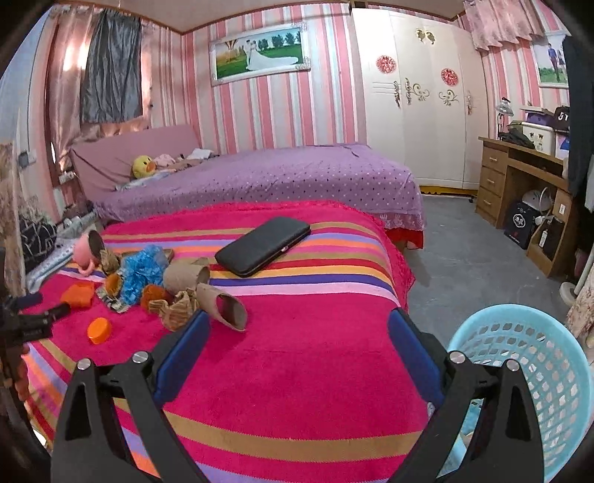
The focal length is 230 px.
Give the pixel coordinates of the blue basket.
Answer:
(538, 356)

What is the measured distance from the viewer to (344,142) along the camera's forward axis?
2679mm

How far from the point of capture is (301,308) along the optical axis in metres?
0.241

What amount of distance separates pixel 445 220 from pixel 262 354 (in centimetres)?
191.3

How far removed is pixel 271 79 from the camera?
2.364 m

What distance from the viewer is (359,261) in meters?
0.309

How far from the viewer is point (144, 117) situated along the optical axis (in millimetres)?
1753

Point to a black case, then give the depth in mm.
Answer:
(263, 245), 346 mm

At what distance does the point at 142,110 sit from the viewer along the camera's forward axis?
1640 mm

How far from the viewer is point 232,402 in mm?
147

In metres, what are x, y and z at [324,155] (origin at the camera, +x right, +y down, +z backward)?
(0.186, -0.616, -1.500)

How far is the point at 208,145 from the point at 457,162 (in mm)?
3224

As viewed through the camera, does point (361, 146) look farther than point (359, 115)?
No

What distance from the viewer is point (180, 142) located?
242.8 centimetres

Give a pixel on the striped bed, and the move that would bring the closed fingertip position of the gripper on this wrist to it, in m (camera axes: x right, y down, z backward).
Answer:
(297, 334), offset (-0.002, 0.051, -0.081)

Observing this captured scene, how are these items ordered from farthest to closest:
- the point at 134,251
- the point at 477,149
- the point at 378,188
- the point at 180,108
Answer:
the point at 180,108, the point at 477,149, the point at 378,188, the point at 134,251

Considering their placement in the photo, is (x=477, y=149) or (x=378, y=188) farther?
(x=477, y=149)

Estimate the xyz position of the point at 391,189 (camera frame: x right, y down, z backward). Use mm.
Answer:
(418, -244, -943)

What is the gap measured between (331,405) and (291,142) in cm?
298.6

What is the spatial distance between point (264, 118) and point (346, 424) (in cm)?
310.0

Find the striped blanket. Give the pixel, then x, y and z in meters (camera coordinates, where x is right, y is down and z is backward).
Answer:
(297, 371), at (-0.001, 0.108, -0.173)
